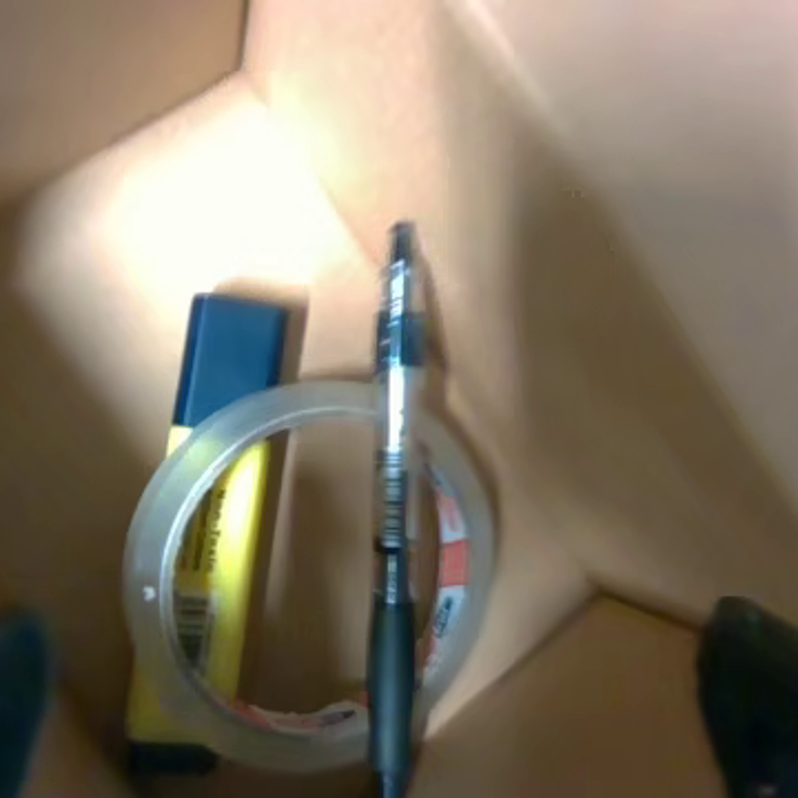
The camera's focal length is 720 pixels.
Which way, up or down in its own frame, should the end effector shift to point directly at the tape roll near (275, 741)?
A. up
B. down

B

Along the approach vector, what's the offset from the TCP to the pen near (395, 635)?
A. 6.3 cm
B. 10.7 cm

A

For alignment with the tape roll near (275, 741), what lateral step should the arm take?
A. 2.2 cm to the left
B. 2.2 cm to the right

A

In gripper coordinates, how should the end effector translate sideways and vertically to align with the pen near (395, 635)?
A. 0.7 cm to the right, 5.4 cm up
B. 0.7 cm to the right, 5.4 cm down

B

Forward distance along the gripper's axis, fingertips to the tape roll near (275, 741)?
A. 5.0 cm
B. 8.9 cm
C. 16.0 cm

A

